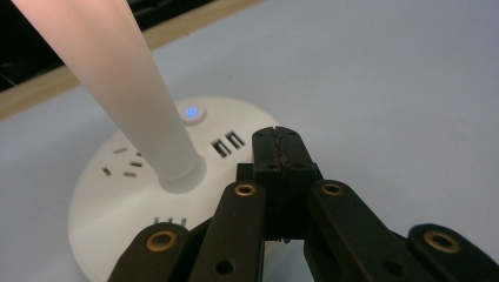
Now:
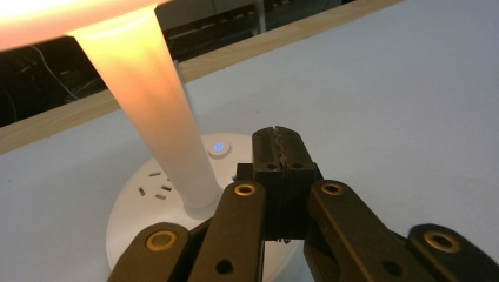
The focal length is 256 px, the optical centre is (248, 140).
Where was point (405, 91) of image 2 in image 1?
[381, 41]
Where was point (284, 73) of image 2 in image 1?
[254, 34]
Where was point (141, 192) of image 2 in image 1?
[106, 172]
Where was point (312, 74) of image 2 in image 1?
[284, 33]
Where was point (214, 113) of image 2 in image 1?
[183, 82]
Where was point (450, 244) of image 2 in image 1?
on the gripper
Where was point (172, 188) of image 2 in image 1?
[143, 163]
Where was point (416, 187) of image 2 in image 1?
[404, 135]
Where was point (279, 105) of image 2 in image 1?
[253, 67]
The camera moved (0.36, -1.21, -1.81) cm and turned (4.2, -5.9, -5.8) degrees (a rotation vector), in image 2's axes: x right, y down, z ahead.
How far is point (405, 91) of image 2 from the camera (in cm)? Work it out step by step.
Match in image 1: (381, 41)
Lens distortion: small
With the camera's turn undone = (381, 41) rotated by (-4.2, 5.9, 5.8) degrees = (422, 72)
Disparity in y = 72 - 91 = -19 px
Pixels from centre = 72 - 140 = -68 px
Depth = (focal length * move down - pixels from centre * move ahead) / disparity = (256 * (-1.21) - (-68) * (-1.81)) / (-19) = (-309.76 - 123.08) / (-19) = -432.84 / (-19) = 22.8 cm
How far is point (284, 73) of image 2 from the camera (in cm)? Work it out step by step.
Match in image 1: (254, 34)
Lens distortion: small
With the camera's turn undone = (254, 34) rotated by (-4.2, 5.9, 5.8) degrees = (290, 57)
Disparity in y = 57 - 73 = -16 px
Pixels from centre = 57 - 140 = -83 px
Depth = (focal length * move down - pixels from centre * move ahead) / disparity = (256 * (-1.21) - (-83) * (-1.81)) / (-16) = (-309.76 - 150.23) / (-16) = -459.99 / (-16) = 28.7 cm
